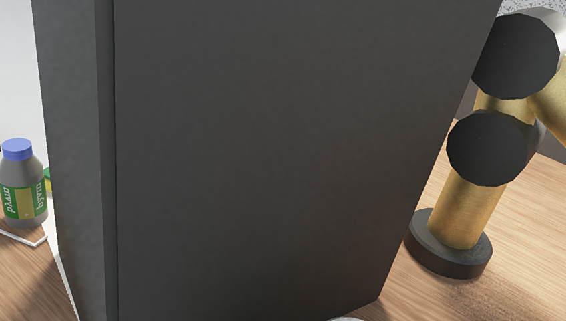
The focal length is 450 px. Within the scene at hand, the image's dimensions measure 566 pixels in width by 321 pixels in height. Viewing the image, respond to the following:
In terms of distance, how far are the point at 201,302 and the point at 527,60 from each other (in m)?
0.40

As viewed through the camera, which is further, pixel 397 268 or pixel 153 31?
pixel 397 268

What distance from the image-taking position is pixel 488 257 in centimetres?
61.7

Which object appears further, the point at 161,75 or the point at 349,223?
the point at 349,223

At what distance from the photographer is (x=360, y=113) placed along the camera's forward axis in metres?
0.35

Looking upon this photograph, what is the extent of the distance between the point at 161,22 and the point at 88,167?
0.371ft

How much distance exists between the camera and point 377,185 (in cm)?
41.8

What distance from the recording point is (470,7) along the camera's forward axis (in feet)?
1.16

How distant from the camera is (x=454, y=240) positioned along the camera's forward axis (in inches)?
24.07

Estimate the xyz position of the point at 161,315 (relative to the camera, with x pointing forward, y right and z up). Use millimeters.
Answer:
(348, -93, -119)

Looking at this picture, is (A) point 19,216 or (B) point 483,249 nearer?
(A) point 19,216

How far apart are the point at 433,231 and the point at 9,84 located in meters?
2.49

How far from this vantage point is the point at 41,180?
542 millimetres

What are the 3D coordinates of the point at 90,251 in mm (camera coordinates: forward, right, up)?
(334, -142, -67)

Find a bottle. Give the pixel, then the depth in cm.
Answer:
[22, 185], 52.2 cm

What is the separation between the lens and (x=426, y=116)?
1.317 feet

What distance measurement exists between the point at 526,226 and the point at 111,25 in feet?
2.46

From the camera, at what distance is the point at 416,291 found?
585mm
